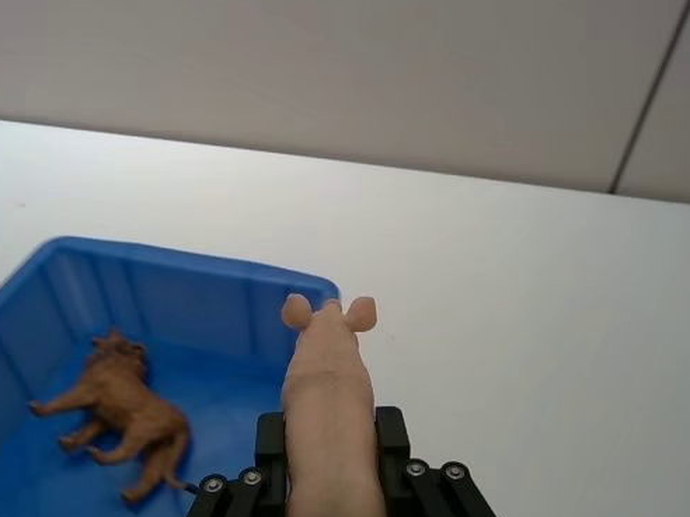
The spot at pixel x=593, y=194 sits 49.9 cm from the camera.
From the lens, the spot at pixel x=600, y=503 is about 28.4 cm away.
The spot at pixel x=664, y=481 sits 29.5 cm from the camera.
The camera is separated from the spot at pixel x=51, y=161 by 51.5 cm.
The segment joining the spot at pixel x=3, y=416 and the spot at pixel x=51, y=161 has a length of 30.8 cm.
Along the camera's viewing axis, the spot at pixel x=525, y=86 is 46.7 cm out.
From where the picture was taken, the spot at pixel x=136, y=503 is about 26.5 cm away.
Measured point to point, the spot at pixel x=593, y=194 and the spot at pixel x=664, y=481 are 27.3 cm apart.
